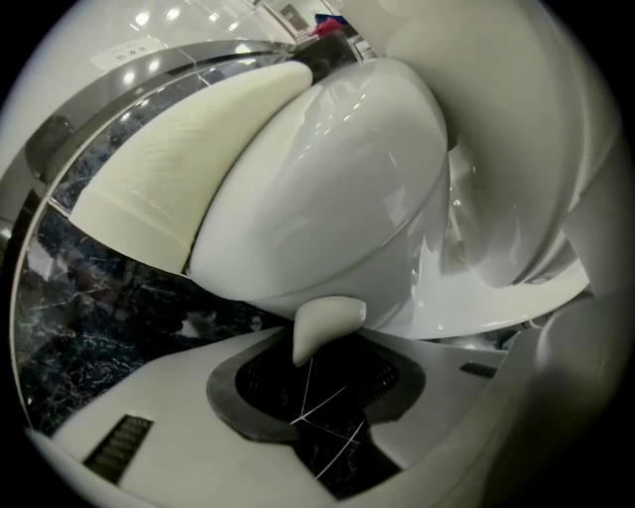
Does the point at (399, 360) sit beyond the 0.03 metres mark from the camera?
Yes

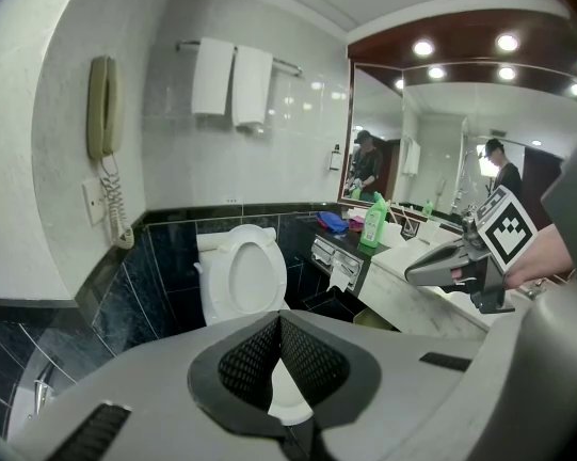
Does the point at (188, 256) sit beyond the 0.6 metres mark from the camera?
Yes

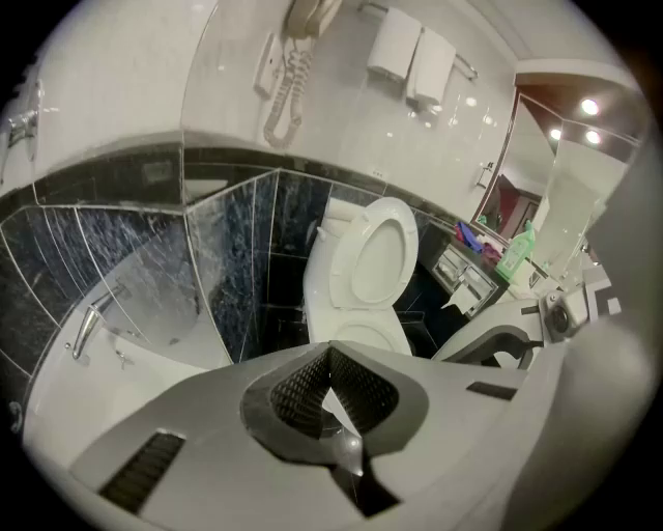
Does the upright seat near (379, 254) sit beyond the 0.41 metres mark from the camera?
Yes

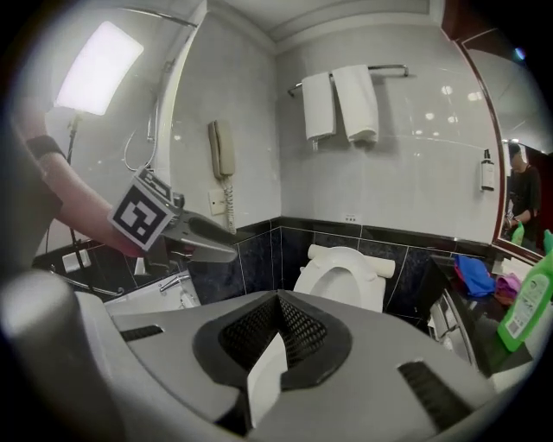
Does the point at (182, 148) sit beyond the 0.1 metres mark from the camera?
Yes

